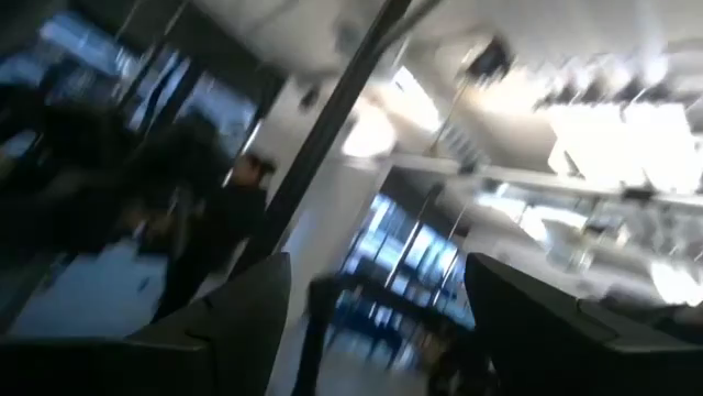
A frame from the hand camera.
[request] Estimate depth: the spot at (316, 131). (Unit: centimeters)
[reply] Somewhere near 61.2 centimeters.
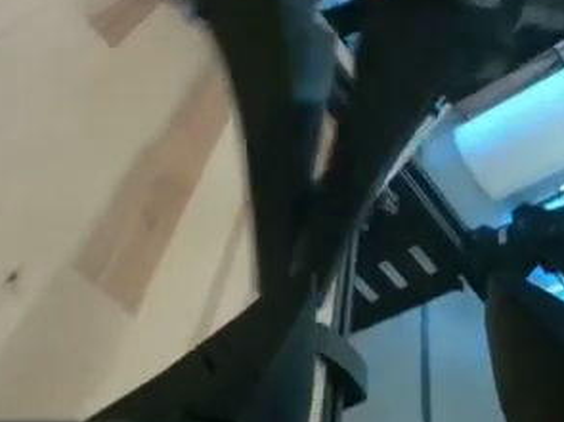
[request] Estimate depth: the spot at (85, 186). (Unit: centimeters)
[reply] Somewhere near 32.5 centimeters.
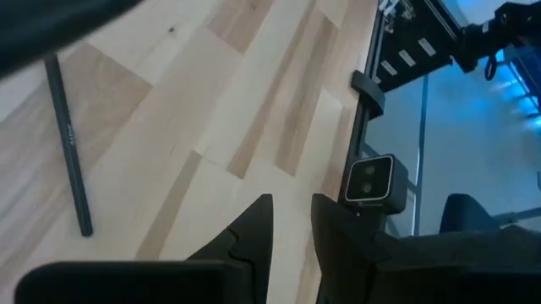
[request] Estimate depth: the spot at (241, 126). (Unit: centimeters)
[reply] Somewhere near 22.0 centimeters.
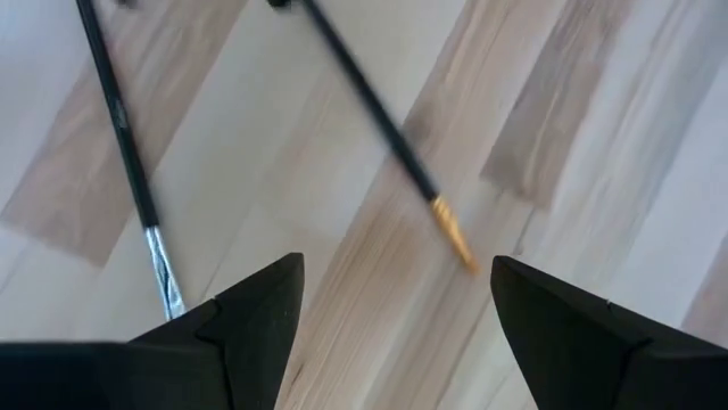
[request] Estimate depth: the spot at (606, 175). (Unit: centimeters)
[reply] Somewhere near 18.3 centimeters.
